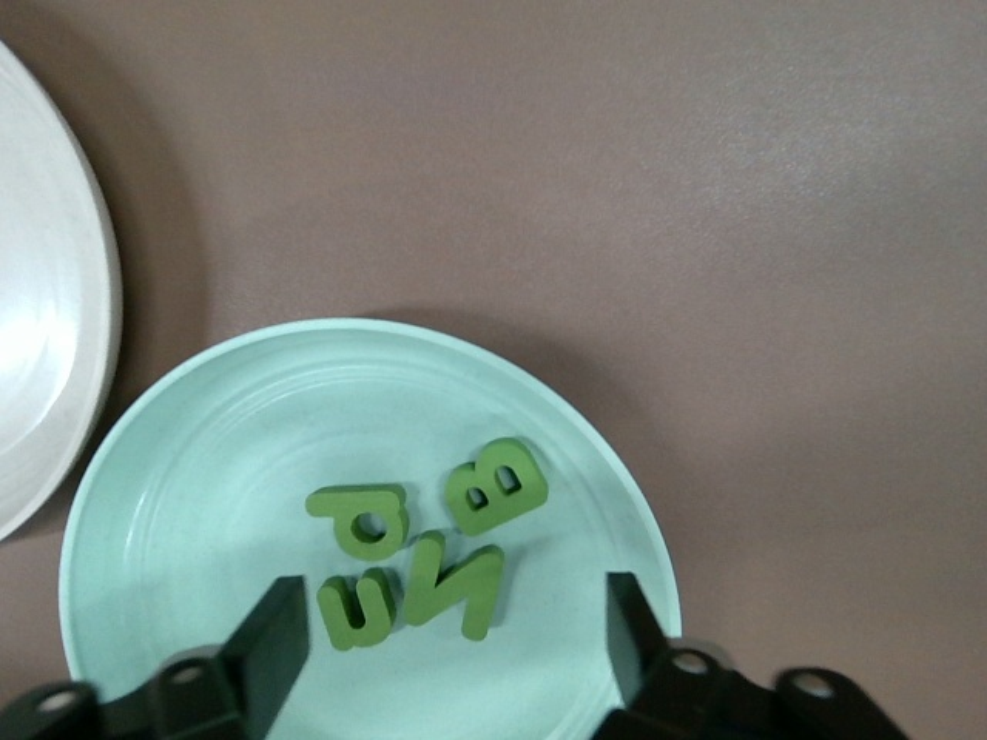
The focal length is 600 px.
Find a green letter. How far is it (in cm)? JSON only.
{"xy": [434, 592], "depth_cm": 19.8}
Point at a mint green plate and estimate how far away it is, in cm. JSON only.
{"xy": [187, 523], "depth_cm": 21.1}
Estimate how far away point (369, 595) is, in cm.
19.8
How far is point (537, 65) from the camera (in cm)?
18.4
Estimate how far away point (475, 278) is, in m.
0.195
